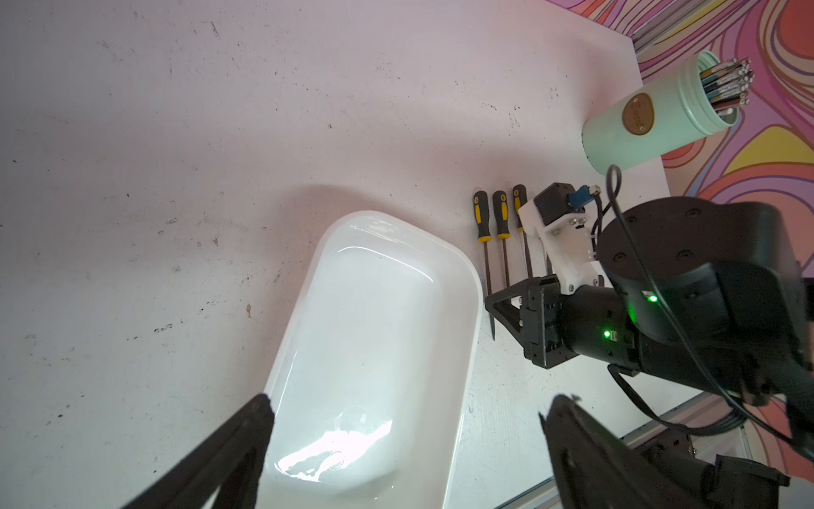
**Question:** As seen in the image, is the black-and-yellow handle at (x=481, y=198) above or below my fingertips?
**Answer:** The black-and-yellow handle at (x=481, y=198) appears above the fingertips in the image.

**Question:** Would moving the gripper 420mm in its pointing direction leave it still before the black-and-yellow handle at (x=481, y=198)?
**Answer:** No.

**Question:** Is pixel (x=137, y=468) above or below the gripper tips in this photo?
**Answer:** In the photo, pixel (x=137, y=468) is below the gripper tips.

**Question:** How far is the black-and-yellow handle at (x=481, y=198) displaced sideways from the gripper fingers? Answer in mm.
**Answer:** For the black-and-yellow handle at (x=481, y=198): 96mm to the right.

